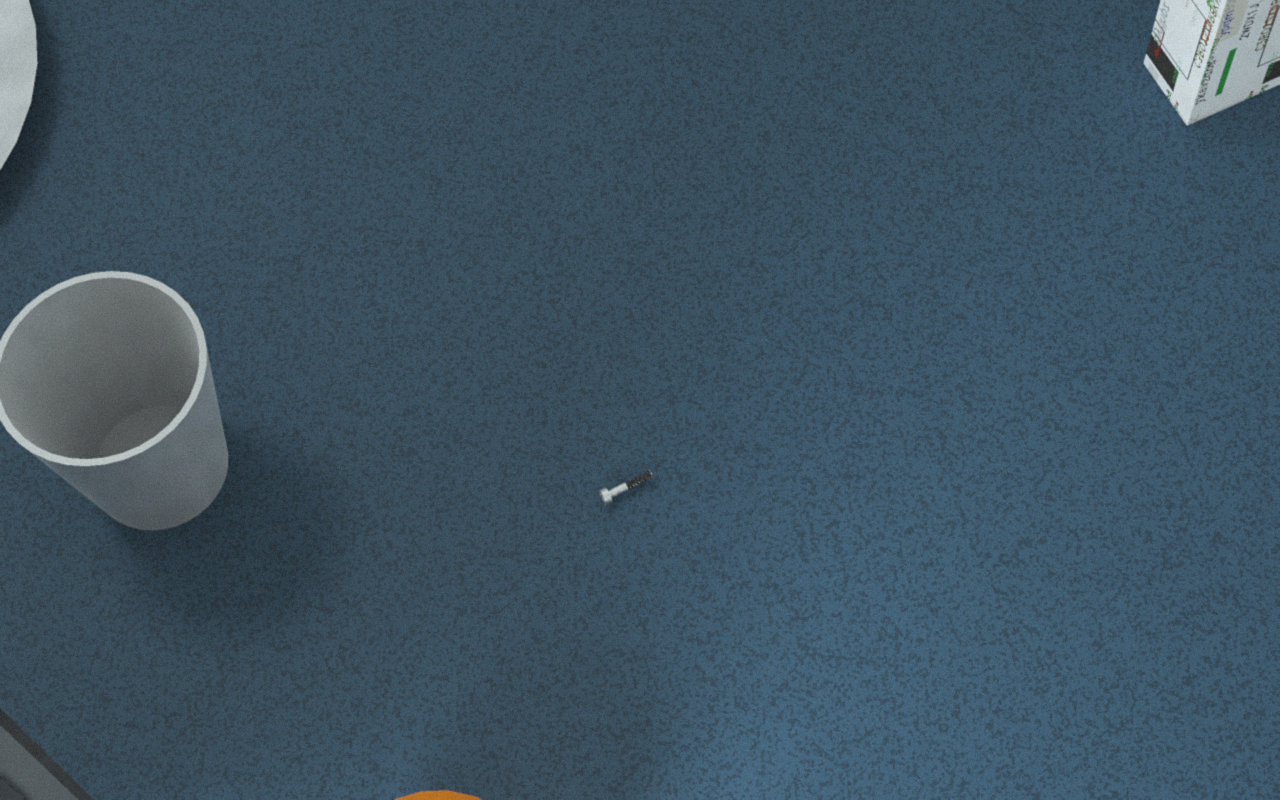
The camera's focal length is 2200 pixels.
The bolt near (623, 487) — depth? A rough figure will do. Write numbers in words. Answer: Ninety-seven centimetres.
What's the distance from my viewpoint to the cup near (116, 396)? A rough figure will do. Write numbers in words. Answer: Ninety-eight centimetres.
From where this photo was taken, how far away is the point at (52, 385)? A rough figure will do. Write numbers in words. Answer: Ninety-four centimetres.
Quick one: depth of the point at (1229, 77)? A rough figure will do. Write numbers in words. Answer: One hundred one centimetres.
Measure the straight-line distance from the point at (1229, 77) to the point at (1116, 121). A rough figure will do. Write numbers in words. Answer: Six centimetres.
